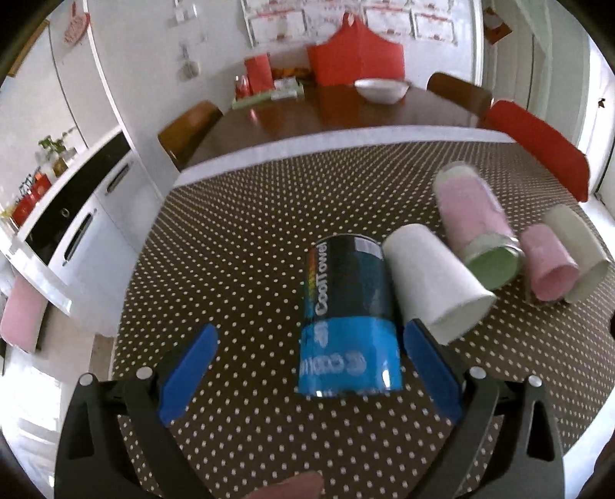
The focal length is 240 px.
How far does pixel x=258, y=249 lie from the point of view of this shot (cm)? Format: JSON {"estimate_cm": 26.6}
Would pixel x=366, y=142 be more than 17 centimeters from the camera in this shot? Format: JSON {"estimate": true}
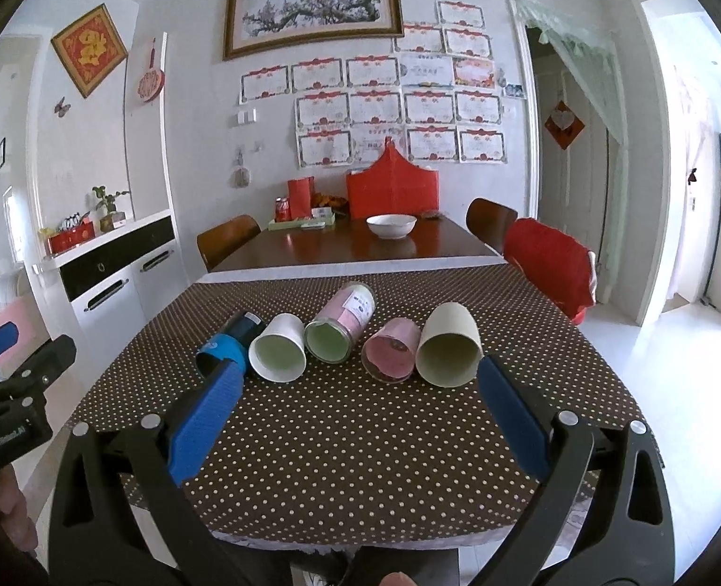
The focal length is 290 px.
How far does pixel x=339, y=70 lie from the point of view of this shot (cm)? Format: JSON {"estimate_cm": 114.6}
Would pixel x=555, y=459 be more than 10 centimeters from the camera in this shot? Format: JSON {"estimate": false}
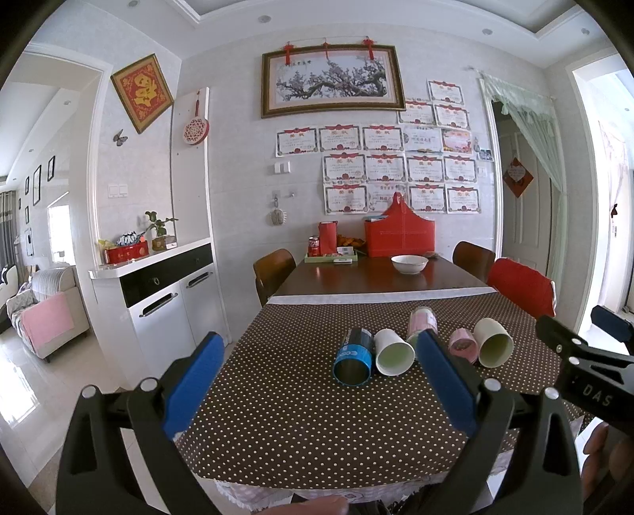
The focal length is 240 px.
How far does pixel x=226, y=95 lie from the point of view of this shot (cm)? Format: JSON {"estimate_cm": 140.3}
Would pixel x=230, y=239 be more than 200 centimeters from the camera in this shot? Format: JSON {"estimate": false}
